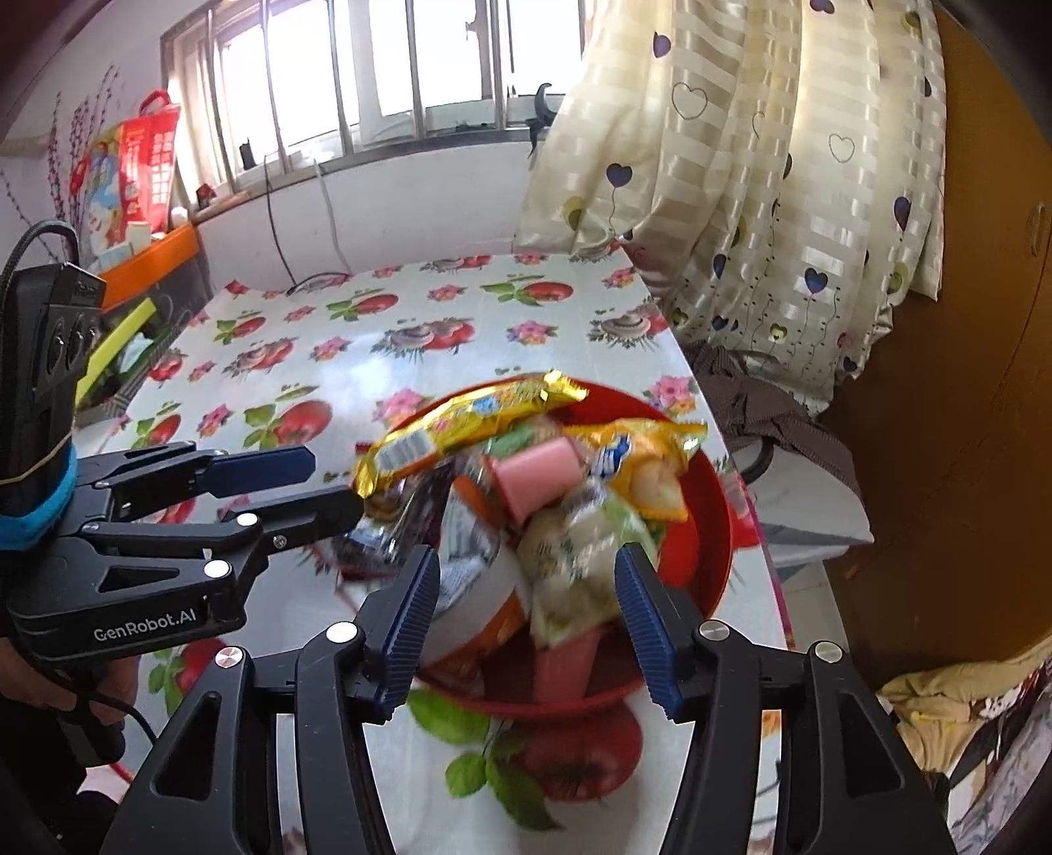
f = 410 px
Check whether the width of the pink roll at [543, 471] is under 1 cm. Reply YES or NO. NO
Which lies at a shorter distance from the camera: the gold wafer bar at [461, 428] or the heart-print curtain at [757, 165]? gold wafer bar
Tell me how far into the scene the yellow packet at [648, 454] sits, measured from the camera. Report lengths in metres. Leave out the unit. 0.193
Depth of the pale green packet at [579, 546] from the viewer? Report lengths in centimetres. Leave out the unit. 17.2
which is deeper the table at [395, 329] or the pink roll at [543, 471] table
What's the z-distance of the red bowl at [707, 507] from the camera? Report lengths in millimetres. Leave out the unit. 226
